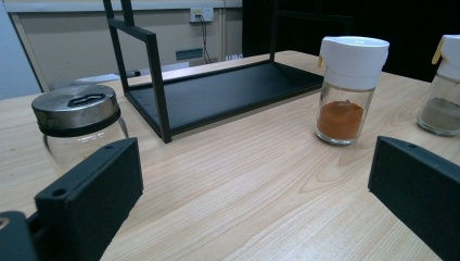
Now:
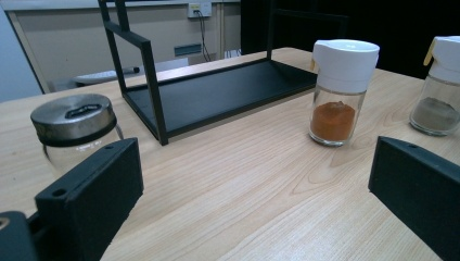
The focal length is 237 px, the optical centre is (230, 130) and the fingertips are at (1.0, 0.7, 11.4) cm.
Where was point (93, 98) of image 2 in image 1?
[97, 88]
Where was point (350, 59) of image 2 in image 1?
[359, 54]
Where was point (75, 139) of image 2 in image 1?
[77, 129]
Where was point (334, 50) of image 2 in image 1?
[343, 45]
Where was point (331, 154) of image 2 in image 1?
[339, 153]
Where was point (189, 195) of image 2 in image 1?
[194, 192]
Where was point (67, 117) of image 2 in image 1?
[70, 106]
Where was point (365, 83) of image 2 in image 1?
[374, 79]
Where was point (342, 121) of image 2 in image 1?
[350, 119]
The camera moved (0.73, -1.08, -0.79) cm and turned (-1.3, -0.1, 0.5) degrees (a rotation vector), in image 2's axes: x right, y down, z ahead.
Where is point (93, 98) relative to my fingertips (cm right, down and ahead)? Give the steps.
Same point in image 1: (97, 88)
Lens distortion: small
Without the rotation = (97, 88) rotated by (1.3, 0.1, -0.5) degrees = (97, 84)
Parallax in y = 84 - 98 = -14 px
Pixels from centre = 84 - 130 = -46 px
Depth = (focal length * move down - pixels from centre * move ahead) / parallax = (237 * (-1.08) - (-46) * (-0.79)) / (-14) = (-255.96 - 36.34) / (-14) = -292.3 / (-14) = 20.9 cm
Right of the camera = (x - centre x) * depth / focal length = (93 - 230) * 20.9 / 237 = -12.1 cm
Down from the camera = (y - centre y) * depth / focal length = (98 - 130) * 20.9 / 237 = -2.8 cm
Offset = (right, down, depth) - fingertips = (-12.1, -2.8, 20.9) - (1.0, 0.7, 11.4) = (-13.1, -3.5, 9.5) cm
Would closing now pinch that exact spot? no
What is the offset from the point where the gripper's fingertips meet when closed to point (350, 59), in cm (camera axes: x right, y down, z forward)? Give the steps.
Same point in image 1: (359, 54)
Lens distortion: small
Without the rotation = (359, 54) rotated by (1.3, 0.1, -0.5) degrees = (360, 47)
Parallax in y = 47 - 59 = -12 px
Pixels from centre = 47 - 130 = -83 px
Depth = (focal length * move down - pixels from centre * move ahead) / parallax = (237 * (-1.08) - (-83) * (-0.79)) / (-12) = (-255.96 - 65.57) / (-12) = -321.53 / (-12) = 26.8 cm
Right of the camera: about 13.8 cm
Down from the camera: about -8.2 cm
Offset = (right, down, depth) - fingertips = (13.8, -8.2, 26.8) - (1.0, 0.7, 11.4) = (12.8, -8.9, 15.4) cm
Would closing now pinch that exact spot? no
